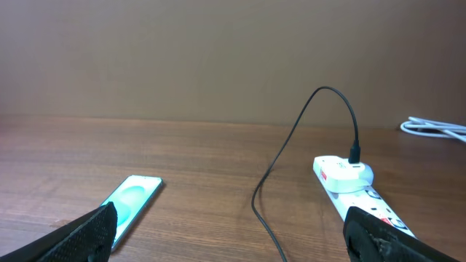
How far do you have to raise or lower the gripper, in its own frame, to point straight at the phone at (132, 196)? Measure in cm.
The gripper's vertical error to the phone at (132, 196), expressed in its own frame, is 18.0 cm down.
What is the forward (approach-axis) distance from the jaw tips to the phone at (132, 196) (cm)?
The along-axis distance from the fingertips to the phone at (132, 196) works out to 22.3 cm.
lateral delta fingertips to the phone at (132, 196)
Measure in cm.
The lateral shift required before the jaws line up with the phone at (132, 196) is 15.8 cm left.
